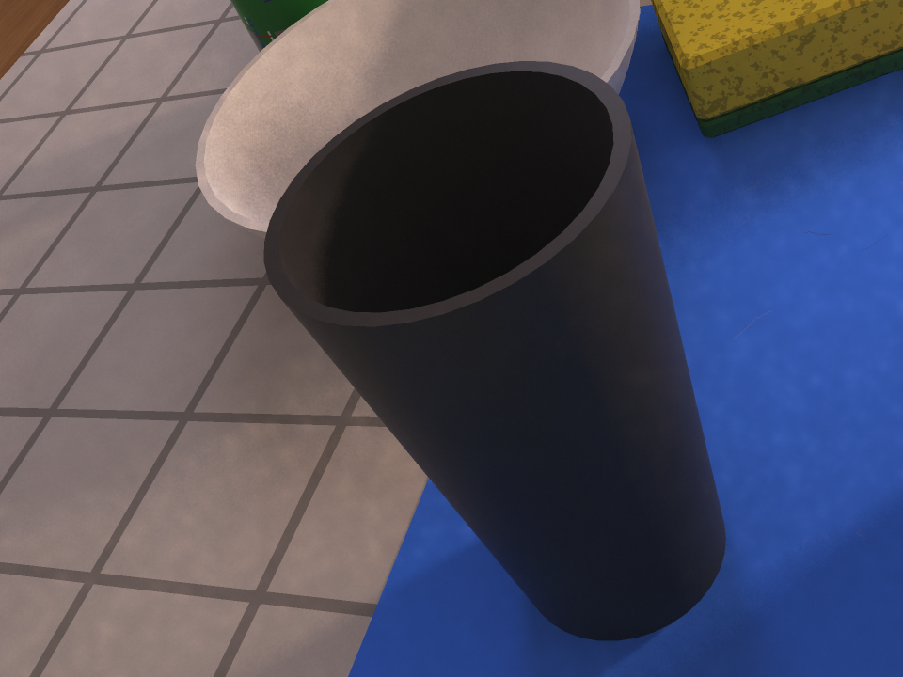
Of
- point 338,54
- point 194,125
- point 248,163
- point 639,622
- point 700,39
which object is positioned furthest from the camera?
point 194,125

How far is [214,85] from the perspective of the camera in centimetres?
52.6

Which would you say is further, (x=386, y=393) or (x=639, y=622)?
(x=639, y=622)

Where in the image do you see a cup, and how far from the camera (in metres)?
(527, 354), 0.198 metres

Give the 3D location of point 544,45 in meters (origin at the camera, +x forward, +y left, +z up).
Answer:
(0.420, -0.031, 0.098)

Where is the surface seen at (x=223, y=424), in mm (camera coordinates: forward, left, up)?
(369, 67, -25)

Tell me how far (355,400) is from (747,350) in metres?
0.110

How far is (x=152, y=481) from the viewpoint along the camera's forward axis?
363mm

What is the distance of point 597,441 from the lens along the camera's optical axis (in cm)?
21.9

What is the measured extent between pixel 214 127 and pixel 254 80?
2.8 cm

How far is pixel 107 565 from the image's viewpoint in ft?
1.132

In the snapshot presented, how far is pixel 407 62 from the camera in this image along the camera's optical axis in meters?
0.443

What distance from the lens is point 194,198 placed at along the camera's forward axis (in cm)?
46.7

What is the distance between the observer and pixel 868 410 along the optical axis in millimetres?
284

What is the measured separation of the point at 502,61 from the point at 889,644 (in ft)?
0.826

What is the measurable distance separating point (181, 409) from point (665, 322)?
0.659ft

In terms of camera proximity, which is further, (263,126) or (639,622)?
(263,126)

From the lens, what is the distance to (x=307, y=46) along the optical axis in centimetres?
43.8
